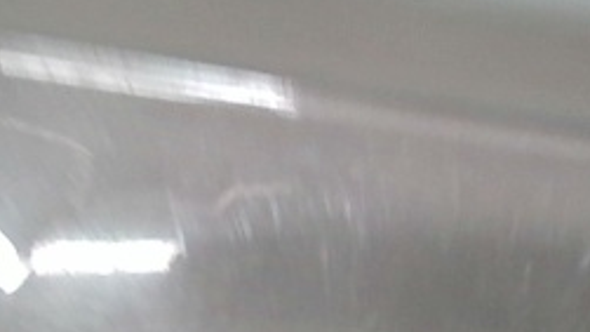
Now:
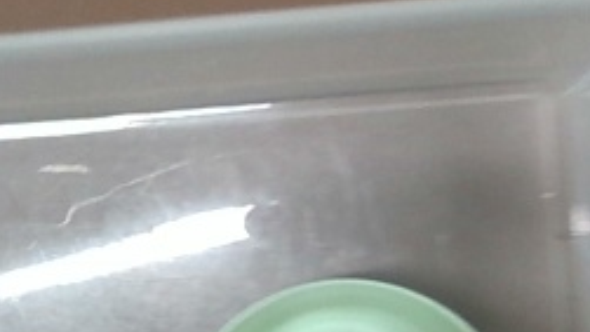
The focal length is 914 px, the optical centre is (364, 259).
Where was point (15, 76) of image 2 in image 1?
[261, 2]
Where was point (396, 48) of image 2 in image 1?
out of view
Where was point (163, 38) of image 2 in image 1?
out of view
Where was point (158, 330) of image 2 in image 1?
out of view
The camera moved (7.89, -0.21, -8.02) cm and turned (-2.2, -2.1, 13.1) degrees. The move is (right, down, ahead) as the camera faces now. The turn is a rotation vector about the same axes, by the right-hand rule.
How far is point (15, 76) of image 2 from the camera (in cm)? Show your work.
Match in image 1: (261, 2)
Lens distortion: small
Without the rotation = (261, 2) rotated by (2.2, 2.1, -13.1) degrees = (234, -8)
Disparity in x = 234 − 15 = 219 px
Pixels from centre = 234 − 364 = -130 px
Depth = (focal length × move right − pixels from centre × move ahead) ÷ disparity = (914 × 7.89 − (-130) × (-8.02)) ÷ 219 = (7211.46 − 1042.6) ÷ 219 = 6168.86 ÷ 219 = 28.2 cm
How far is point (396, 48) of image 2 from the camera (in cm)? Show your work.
Match in image 1: out of view, so can't triangulate
Depth ≈ 28.1 cm
